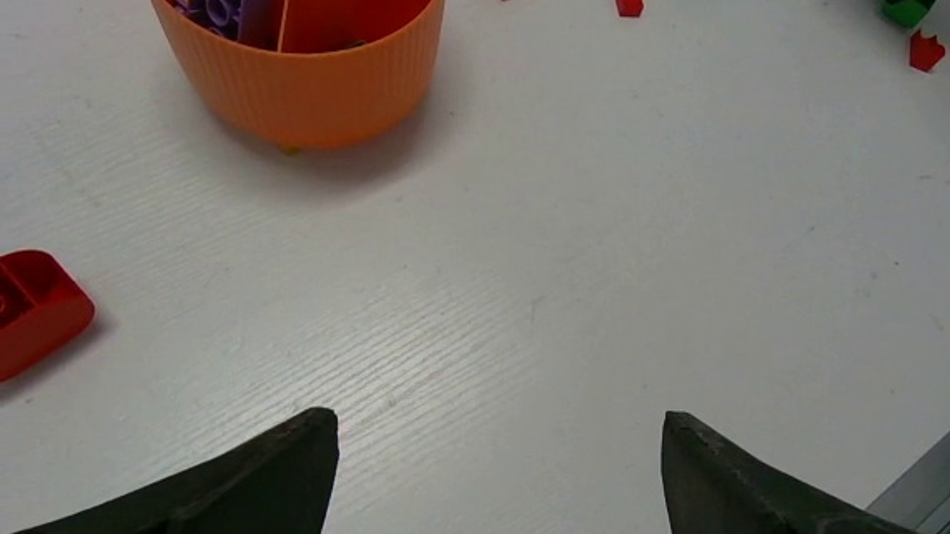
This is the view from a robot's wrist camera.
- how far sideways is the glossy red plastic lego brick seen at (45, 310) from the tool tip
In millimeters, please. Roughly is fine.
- left: 210 mm
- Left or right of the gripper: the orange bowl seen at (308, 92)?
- left
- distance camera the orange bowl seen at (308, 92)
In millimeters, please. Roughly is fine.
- 313 mm
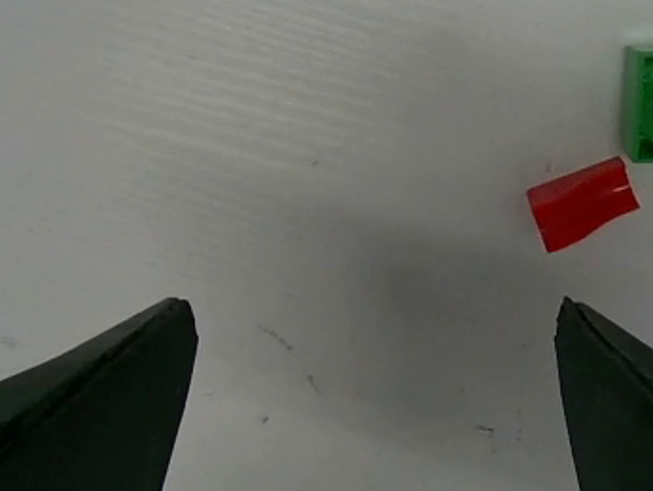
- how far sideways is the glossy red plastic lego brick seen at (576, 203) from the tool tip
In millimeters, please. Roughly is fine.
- right: 59 mm
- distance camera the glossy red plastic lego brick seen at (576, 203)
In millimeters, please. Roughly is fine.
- 233 mm
